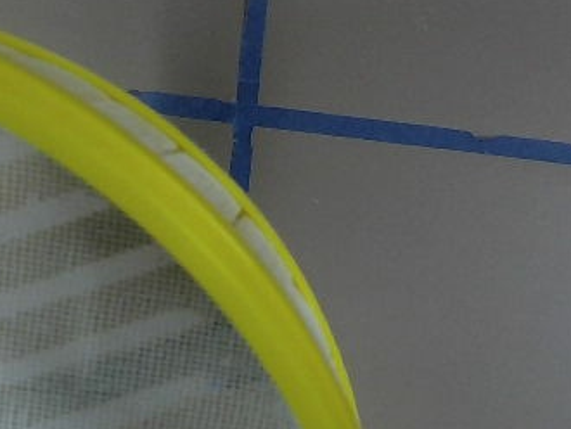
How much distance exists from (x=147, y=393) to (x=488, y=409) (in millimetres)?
278

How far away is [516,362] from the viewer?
0.407 meters

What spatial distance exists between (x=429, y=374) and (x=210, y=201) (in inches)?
12.15

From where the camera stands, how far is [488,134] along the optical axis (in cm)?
38.3

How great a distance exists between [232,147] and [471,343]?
157 mm

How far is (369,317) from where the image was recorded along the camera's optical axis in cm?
40.3

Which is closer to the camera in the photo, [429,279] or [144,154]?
[144,154]

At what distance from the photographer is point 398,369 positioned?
409mm

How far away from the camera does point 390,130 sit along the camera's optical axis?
1.257 ft

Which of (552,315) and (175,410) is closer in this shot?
(175,410)

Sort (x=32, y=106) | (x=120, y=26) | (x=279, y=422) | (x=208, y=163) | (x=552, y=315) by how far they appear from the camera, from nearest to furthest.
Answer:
(x=32, y=106), (x=208, y=163), (x=279, y=422), (x=120, y=26), (x=552, y=315)

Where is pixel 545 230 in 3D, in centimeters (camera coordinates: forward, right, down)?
(39.3, 12.9, 0.8)

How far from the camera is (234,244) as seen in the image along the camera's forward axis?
12.1cm

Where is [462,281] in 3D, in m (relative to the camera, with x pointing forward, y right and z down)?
(0.398, 0.089, 0.033)

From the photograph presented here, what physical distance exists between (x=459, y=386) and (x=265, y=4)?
0.700ft

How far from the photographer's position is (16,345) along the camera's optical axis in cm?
18.7

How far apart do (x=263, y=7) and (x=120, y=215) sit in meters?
0.225

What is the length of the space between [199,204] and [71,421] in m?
0.092

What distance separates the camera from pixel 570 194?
1.276 feet

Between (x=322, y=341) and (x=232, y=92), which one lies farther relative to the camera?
(x=232, y=92)

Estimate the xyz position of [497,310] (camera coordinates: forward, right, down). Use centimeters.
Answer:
(40.1, 10.8, 4.9)

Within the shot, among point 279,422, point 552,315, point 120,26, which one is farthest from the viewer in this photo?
point 552,315

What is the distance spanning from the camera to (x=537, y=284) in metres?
0.398
